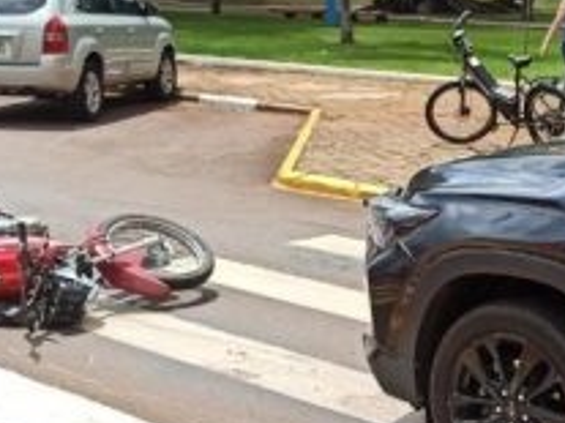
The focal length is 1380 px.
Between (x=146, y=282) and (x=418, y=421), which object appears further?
(x=146, y=282)

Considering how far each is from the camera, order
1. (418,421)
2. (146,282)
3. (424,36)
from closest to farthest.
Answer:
(418,421)
(146,282)
(424,36)

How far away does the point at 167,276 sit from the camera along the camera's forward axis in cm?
743

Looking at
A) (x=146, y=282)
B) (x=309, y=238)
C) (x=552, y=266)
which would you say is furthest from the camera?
(x=309, y=238)

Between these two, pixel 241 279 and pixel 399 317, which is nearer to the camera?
pixel 399 317

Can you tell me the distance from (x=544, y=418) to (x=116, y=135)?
421 inches

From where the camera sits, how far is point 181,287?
7489mm

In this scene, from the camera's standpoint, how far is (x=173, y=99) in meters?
17.8

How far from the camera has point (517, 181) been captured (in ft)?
14.8

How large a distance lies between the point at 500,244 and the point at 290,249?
4.60 m

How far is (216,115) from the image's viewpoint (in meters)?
16.3

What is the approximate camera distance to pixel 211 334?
269 inches

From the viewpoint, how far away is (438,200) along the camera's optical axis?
4.71 metres

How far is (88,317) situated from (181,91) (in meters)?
11.3

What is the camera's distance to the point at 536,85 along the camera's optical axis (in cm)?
1354

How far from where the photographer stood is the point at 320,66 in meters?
21.9

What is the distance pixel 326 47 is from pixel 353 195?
15245mm

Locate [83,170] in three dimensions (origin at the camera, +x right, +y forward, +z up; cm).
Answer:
(-171, 1225, 36)

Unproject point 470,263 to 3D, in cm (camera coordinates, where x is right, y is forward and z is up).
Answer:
(62, 450, -17)

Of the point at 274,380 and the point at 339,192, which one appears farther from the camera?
the point at 339,192

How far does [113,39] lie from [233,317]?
31.4 ft

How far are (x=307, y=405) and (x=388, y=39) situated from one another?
23488mm

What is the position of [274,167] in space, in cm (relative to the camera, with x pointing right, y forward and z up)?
(-7, 1263, 40)
